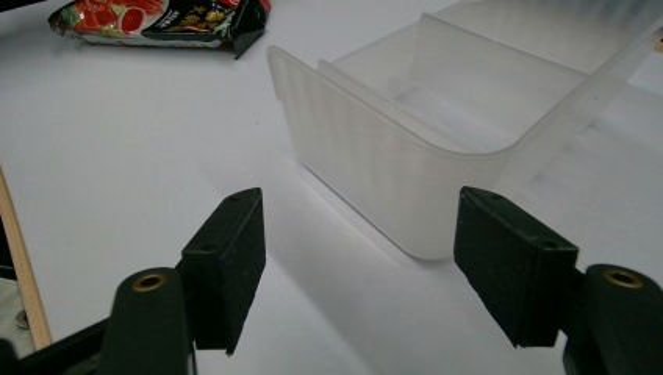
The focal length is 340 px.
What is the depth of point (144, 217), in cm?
21.6
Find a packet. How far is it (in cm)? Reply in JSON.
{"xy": [157, 19], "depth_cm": 36.1}
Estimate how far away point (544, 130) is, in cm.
13.5
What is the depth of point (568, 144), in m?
0.25
